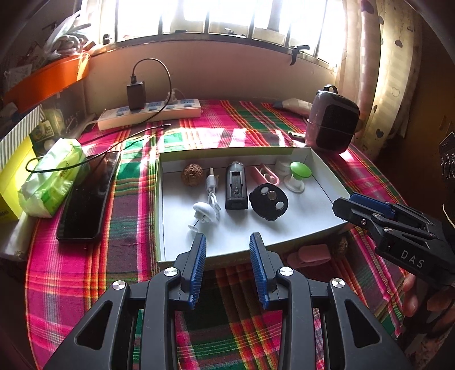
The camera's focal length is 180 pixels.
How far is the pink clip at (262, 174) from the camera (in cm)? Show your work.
Physical size ≈ 3.6 cm
Edge pixels: (250, 174), (276, 175)
Apparent size = √((276 - 250)² + (175 - 174)²) = 26 px
Distance from the camera = focal length × physical size / apparent size = 180 × 3.6 / 26 = 24.9 cm
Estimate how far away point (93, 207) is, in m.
0.174
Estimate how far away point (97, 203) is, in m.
0.179
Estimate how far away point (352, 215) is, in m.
0.123
